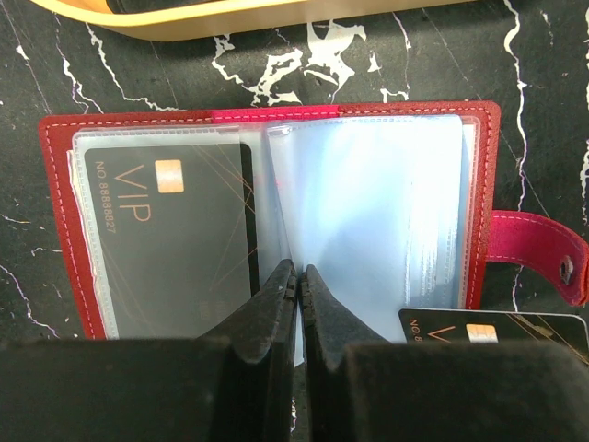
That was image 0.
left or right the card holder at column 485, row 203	right
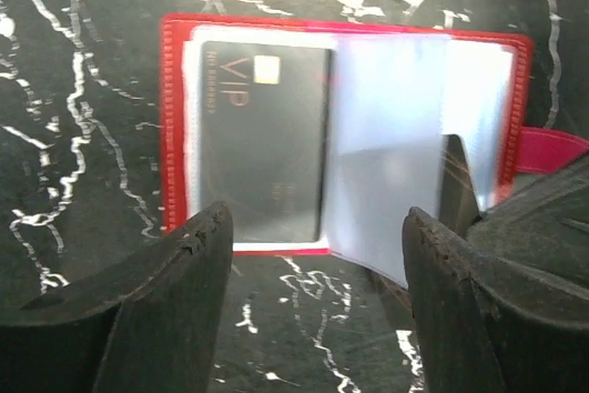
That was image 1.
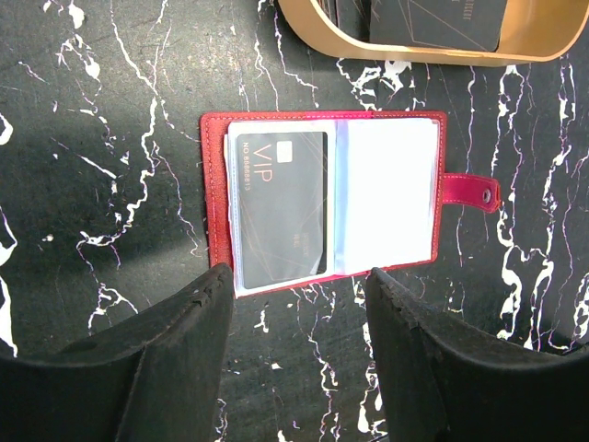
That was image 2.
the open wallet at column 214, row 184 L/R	left
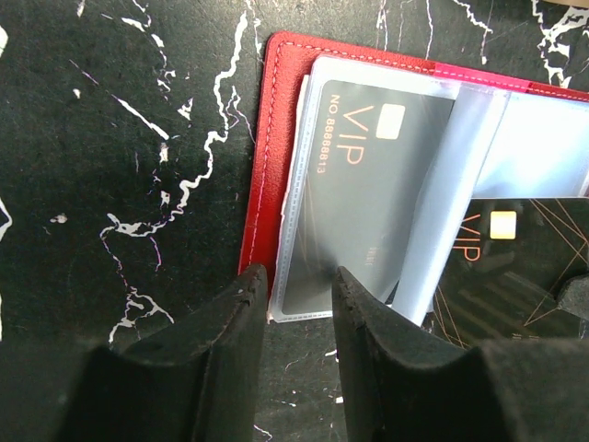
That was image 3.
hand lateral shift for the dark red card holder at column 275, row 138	left 0.7cm
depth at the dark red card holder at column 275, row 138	13.0cm
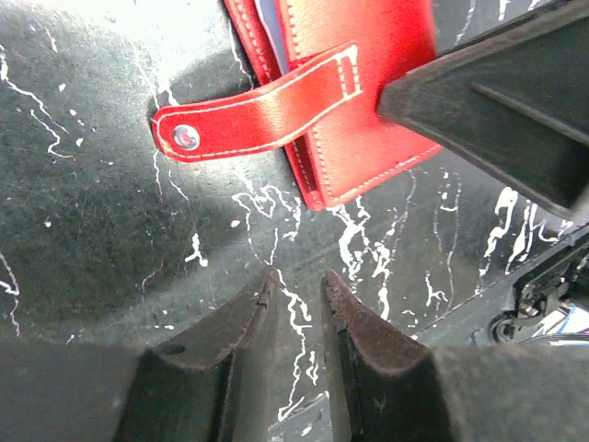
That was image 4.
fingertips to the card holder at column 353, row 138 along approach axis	4.8cm
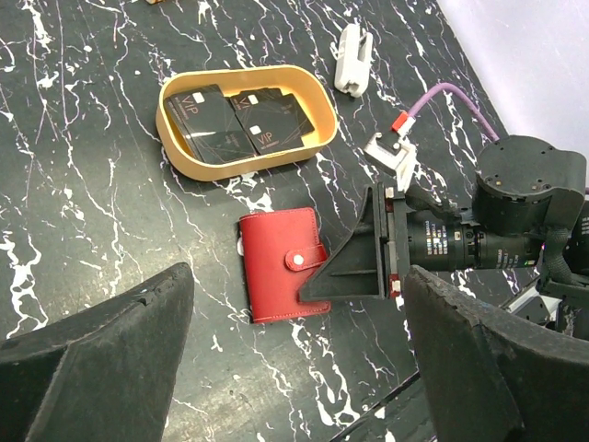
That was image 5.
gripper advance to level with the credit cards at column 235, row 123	26.1cm
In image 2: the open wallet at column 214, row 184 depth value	21.1cm
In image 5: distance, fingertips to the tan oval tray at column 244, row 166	25.9cm
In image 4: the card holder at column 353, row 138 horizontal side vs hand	right
